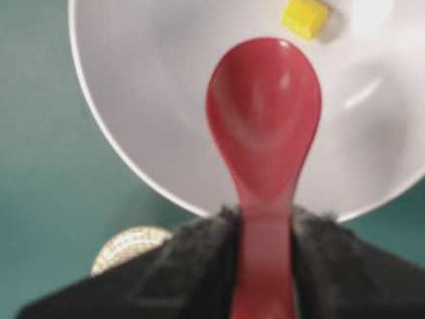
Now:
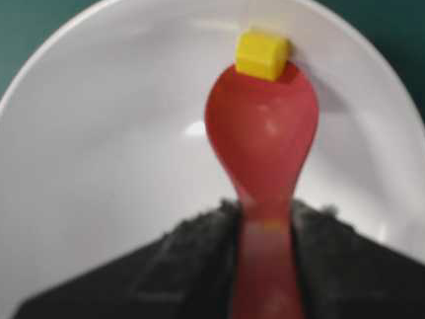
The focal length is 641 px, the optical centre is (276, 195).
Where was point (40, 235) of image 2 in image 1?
[131, 40]
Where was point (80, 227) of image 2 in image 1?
[166, 35]
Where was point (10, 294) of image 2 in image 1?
[107, 91]
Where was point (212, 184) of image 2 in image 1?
out of view
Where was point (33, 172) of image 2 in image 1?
out of view
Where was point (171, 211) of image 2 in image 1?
[250, 20]
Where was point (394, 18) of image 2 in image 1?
out of view
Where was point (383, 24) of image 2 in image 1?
out of view
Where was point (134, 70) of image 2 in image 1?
out of view
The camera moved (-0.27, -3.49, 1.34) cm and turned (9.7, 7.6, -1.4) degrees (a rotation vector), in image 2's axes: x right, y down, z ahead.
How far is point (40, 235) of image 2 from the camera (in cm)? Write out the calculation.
Same point in image 1: (131, 40)
Lens distortion: small
With the camera's turn undone = (131, 40) rotated by (-9.7, -7.6, 1.4) degrees = (46, 143)
Parallax in y = 143 - 235 = -92 px
Pixels from centre = 143 - 195 = -52 px
Depth = (focal length * move down - pixels from centre * move ahead) / parallax = (641 * (-3.49) - (-52) * 1.34) / (-92) = (-2237.09 - (-69.68)) / (-92) = -2167.41 / (-92) = 23.6 cm
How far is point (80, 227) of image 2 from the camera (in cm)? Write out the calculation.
Same point in image 1: (166, 35)
Lens distortion: small
With the camera's turn undone = (166, 35) rotated by (-9.7, -7.6, 1.4) degrees = (83, 140)
Parallax in y = 140 - 227 = -87 px
Pixels from centre = 140 - 195 = -55 px
Depth = (focal length * move down - pixels from centre * move ahead) / parallax = (641 * (-3.49) - (-55) * 1.34) / (-87) = (-2237.09 - (-73.7)) / (-87) = -2163.39 / (-87) = 24.9 cm
